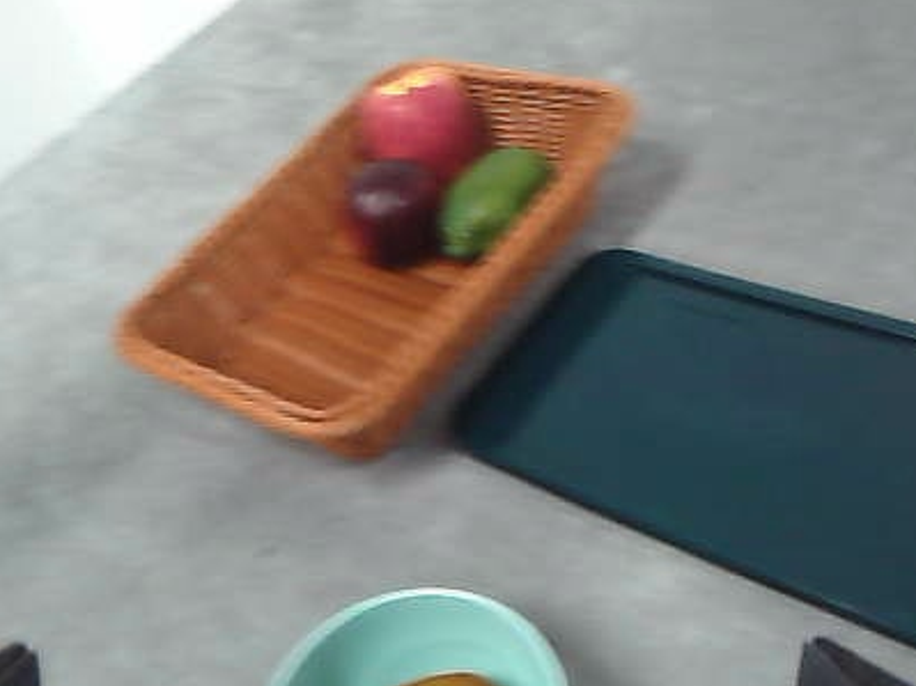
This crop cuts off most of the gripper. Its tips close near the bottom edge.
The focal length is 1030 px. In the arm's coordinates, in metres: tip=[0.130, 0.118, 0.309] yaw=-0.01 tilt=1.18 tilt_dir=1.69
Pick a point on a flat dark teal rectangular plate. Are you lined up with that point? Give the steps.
Flat dark teal rectangular plate: at (779, 437)
Where the gripper would land if lowered vertically: below the picture
Gap right in the picture ≈ 0.092 m
Gap up in the picture ≈ 0.275 m
Picture right, in the arm's axes = (cos(yaw), sin(yaw)) = (cos(-0.01), sin(-0.01)) = (1.000, -0.010)
Picture up, in the arm's axes = (-sin(yaw), cos(yaw)) = (0.010, 1.000)
Move = gap right * picture right + gap up * picture up = 0.092 * (1.000, -0.010) + 0.275 * (0.010, 1.000) = (0.095, 0.274) m
New position = tip + move = (0.130, 0.118) + (0.095, 0.274) = (0.225, 0.392) m
Length of the move = sqrt(0.095^2 + 0.274^2) = 0.290 m
Lined up (within 0.02 m)? 0.290 >= 0.02, so no
